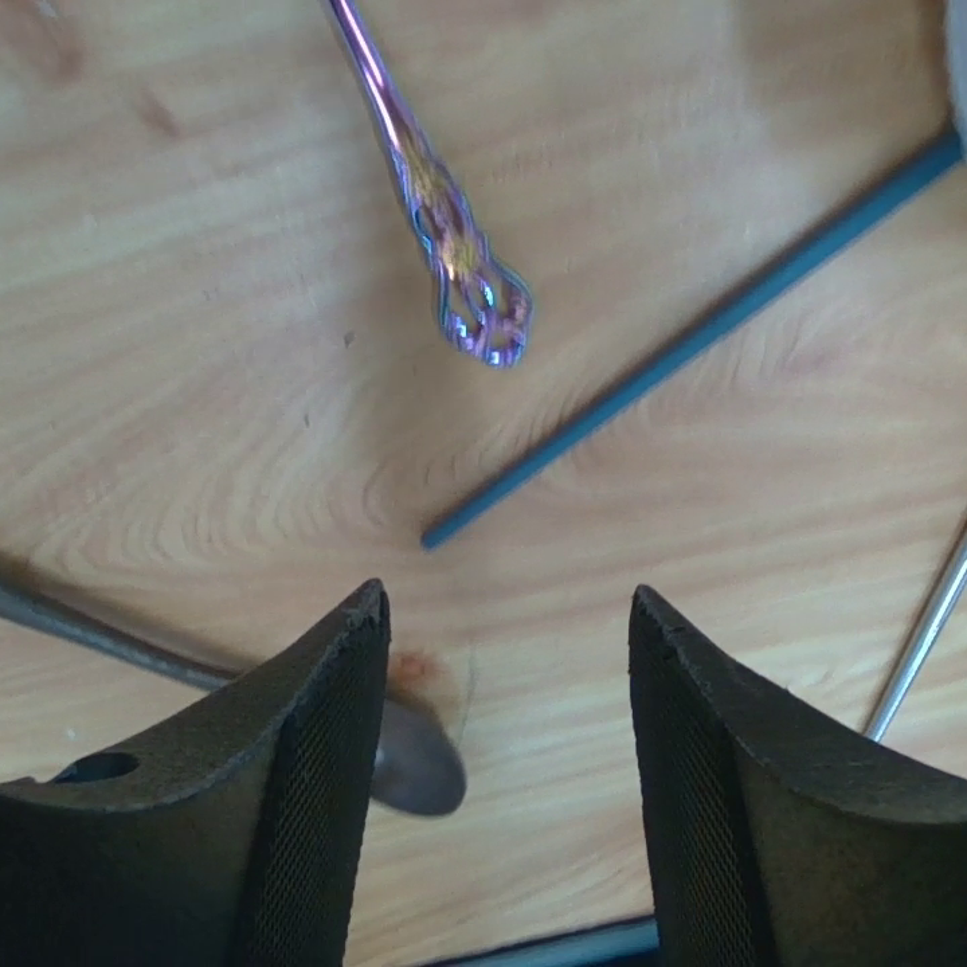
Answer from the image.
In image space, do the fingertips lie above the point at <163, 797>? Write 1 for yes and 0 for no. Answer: 1
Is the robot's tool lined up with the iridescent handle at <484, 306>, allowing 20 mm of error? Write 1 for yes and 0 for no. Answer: 1
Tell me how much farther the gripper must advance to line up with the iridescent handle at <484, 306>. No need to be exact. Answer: 73 mm
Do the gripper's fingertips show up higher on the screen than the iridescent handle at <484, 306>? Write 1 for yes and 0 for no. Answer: 0
